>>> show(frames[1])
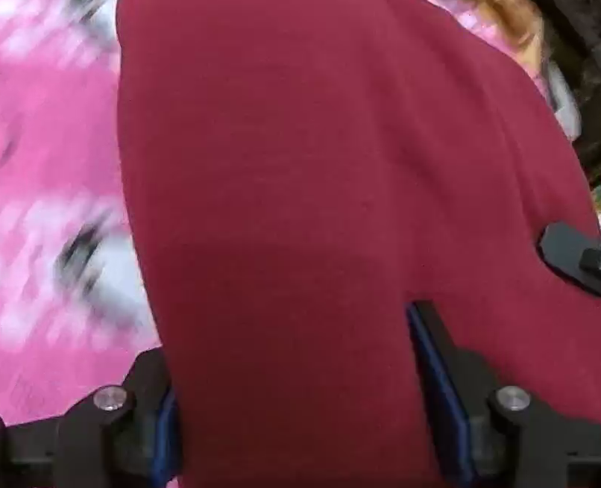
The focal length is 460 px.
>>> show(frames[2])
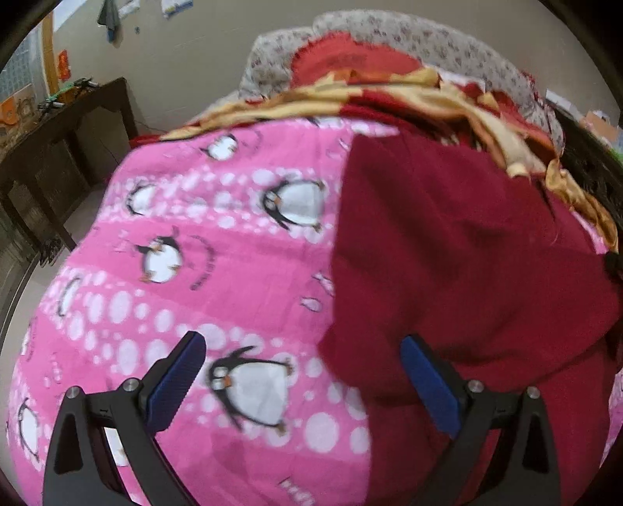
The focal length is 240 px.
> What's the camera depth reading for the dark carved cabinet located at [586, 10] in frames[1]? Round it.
85cm
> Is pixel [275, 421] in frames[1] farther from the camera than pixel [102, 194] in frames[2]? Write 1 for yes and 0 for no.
0
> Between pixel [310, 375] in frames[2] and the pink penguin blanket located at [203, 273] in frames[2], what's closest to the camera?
pixel [310, 375] in frames[2]
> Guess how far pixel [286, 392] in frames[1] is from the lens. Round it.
8cm
